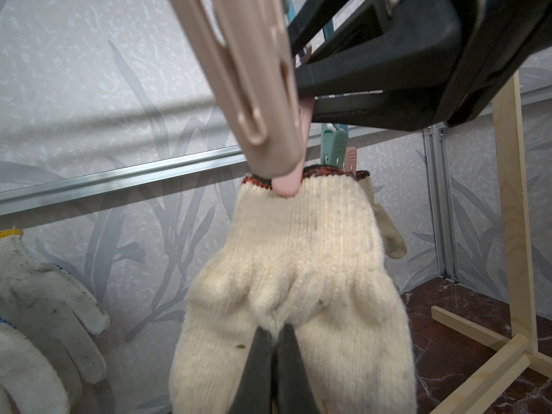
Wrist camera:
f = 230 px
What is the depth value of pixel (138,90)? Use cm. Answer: 39.3 cm
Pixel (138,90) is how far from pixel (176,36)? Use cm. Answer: 11.1 cm
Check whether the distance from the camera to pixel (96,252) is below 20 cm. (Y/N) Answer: N
